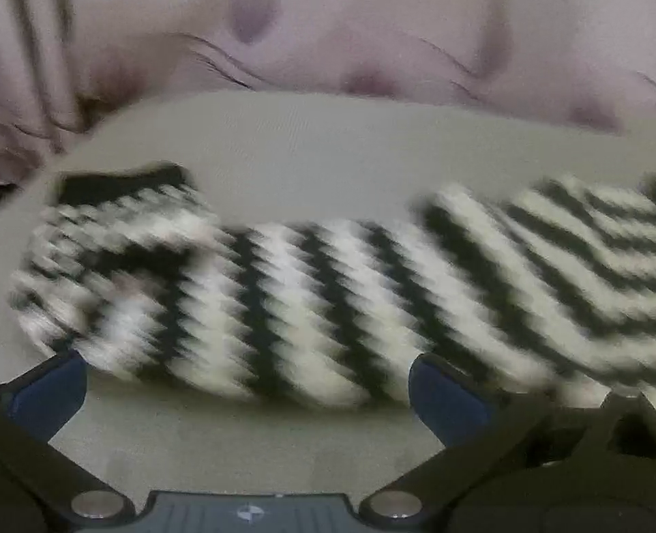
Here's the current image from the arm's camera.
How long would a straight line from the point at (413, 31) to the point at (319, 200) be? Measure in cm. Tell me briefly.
Estimated: 26.5 cm.
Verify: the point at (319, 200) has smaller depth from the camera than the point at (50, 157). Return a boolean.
True
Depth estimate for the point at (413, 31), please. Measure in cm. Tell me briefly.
Around 50.4 cm.
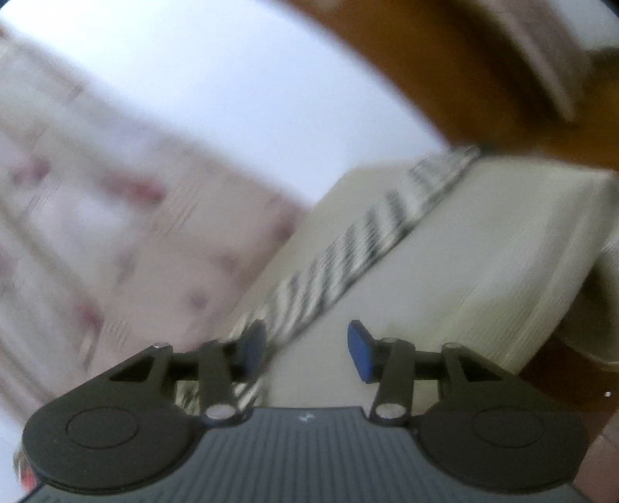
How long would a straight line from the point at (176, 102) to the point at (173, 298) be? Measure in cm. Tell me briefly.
Estimated: 53.9 cm.
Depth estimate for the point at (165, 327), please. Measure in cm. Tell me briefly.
Around 75.4 cm.
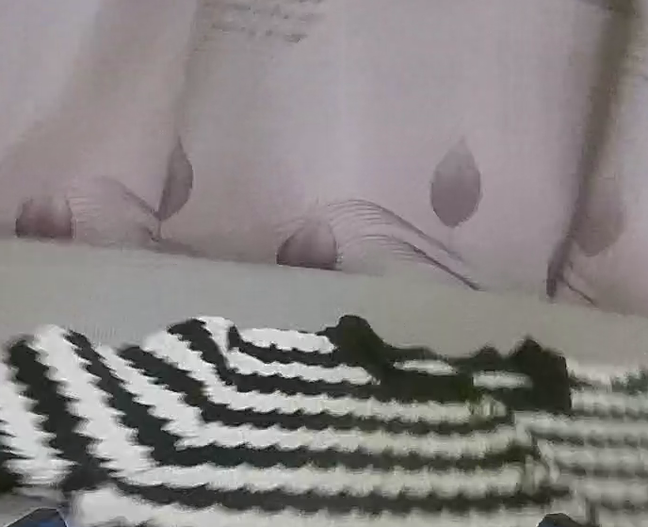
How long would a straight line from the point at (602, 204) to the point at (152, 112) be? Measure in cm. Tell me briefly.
Estimated: 47.0 cm.
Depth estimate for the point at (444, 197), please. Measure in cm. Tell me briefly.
Around 71.0 cm.
